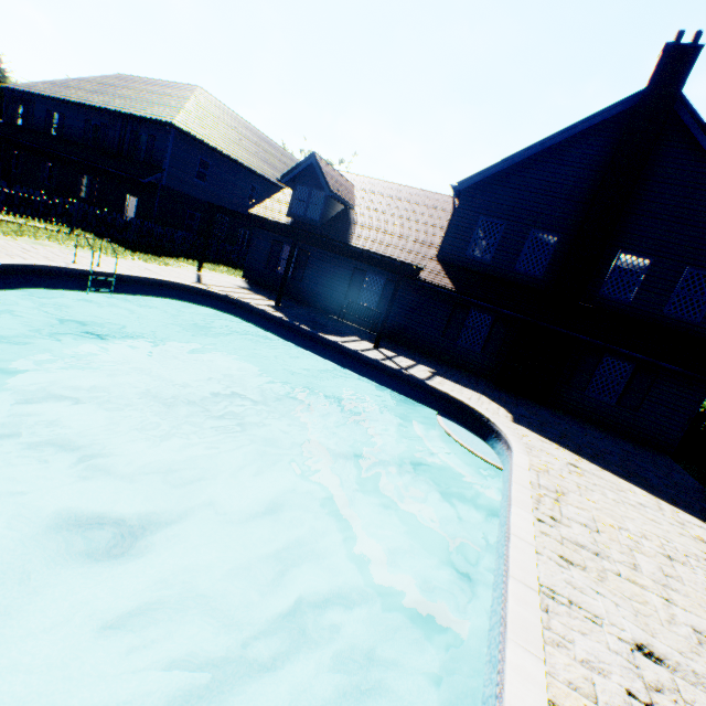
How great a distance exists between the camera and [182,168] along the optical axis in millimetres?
22406

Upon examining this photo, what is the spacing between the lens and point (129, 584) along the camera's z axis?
4930mm

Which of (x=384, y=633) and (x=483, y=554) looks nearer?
(x=384, y=633)

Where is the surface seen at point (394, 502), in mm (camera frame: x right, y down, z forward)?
(882, 3186, 7523)

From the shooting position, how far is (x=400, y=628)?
212 inches

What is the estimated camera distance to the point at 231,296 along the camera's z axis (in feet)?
44.4

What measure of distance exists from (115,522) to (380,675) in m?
4.66

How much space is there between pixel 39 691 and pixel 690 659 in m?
6.65

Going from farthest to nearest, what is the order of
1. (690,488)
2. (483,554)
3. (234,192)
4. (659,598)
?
(234,192) > (690,488) > (483,554) > (659,598)

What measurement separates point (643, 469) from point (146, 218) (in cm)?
2742

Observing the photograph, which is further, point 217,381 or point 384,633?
point 217,381

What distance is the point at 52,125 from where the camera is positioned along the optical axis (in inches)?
1029

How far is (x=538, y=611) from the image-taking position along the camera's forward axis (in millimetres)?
3438

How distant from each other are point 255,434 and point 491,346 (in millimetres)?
9954

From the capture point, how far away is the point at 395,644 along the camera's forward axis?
17.5 feet

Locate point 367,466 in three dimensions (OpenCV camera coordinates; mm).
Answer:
(362, 2748, 8578)

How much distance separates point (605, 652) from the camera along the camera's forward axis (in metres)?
3.28

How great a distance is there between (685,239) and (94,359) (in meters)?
19.3

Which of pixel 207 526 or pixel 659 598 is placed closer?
pixel 659 598

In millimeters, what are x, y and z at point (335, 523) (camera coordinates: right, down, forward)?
(-342, 3406, 7055)

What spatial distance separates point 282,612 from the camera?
5250 mm

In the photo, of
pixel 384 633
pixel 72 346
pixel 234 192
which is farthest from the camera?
pixel 234 192

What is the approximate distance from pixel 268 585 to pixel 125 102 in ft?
102
